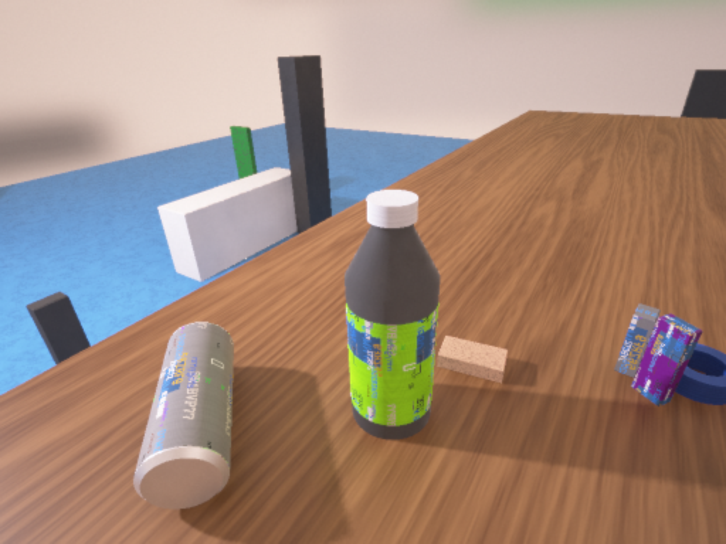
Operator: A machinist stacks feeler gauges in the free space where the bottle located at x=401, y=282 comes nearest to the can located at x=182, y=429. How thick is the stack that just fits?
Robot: 8.6 cm
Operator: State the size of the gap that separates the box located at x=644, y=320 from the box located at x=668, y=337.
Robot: 0.6 cm
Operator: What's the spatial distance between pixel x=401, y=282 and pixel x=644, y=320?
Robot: 21.5 cm
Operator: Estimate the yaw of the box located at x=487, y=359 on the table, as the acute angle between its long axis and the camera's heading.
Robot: 65 deg
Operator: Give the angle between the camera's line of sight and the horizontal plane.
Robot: 29 deg
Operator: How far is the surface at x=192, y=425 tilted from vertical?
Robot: 70 deg
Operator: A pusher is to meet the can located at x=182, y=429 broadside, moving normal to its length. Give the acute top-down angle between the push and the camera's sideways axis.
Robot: 14 deg
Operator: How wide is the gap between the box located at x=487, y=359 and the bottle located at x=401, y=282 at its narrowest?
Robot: 3.1 cm
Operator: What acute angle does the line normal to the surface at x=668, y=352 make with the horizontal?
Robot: 0 deg
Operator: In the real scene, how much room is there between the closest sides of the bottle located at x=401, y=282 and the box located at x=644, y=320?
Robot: 16.5 cm
